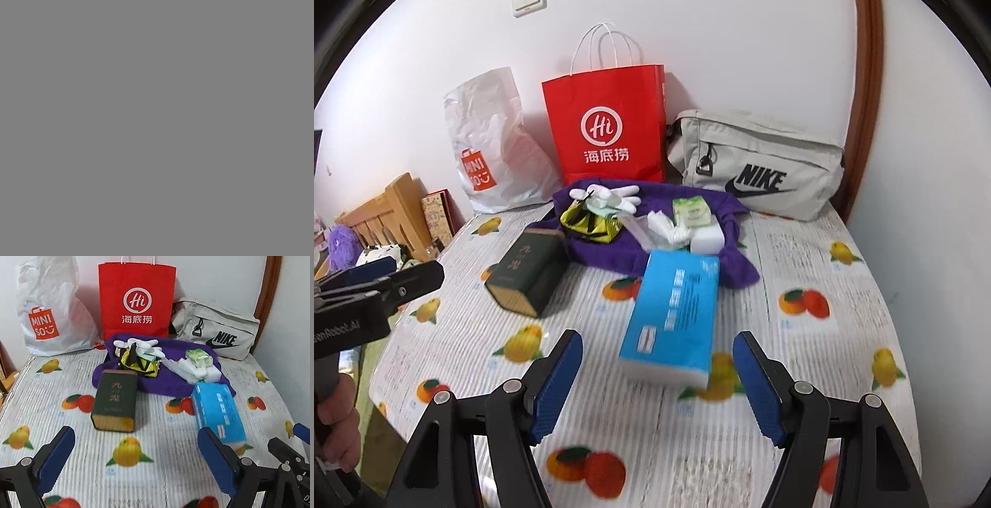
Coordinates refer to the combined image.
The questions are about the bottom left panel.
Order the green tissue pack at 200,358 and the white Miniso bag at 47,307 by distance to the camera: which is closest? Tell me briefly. The white Miniso bag is in front.
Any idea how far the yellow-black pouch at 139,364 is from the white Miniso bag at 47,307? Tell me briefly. Approximately 293 mm.
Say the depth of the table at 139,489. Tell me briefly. Close to 231 mm.
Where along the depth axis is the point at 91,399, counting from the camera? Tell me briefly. Approximately 353 mm.
